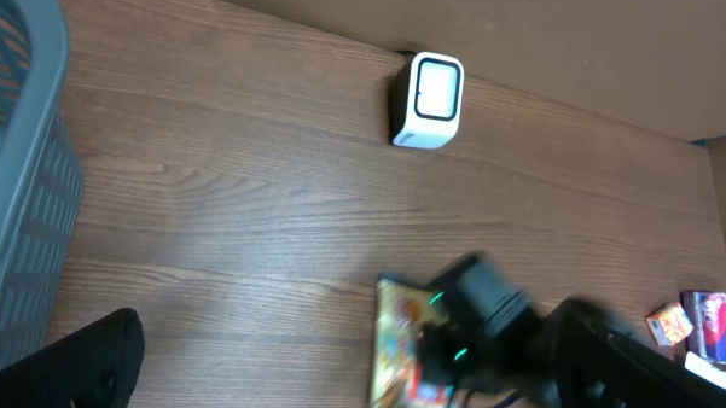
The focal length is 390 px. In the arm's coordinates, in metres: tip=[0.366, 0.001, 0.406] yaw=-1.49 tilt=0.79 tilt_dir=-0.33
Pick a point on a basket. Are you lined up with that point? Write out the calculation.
Basket: at (16, 162)
Where the gripper would land if lowered straight down: (209, 298)
Gap right in the image: about -0.119 m
Gap up in the image: about 0.070 m
Image right, in the arm's axes = (cos(yaw), sin(yaw)) = (cos(-1.49), sin(-1.49)) = (0.081, -0.997)
Image up, in the arm's axes = (-sin(yaw), cos(yaw)) = (0.997, 0.081)
Move = gap right * image right + gap up * image up = -0.119 * (0.081, -0.997) + 0.070 * (0.997, 0.081) = (0.060, 0.124) m
Target = tip + move = (0.366, 0.001) + (0.060, 0.124) = (0.426, 0.125) m
Length of the move = sqrt(0.060^2 + 0.124^2) = 0.138 m
Lined up (within 0.02 m)? 0.138 >= 0.02, so no
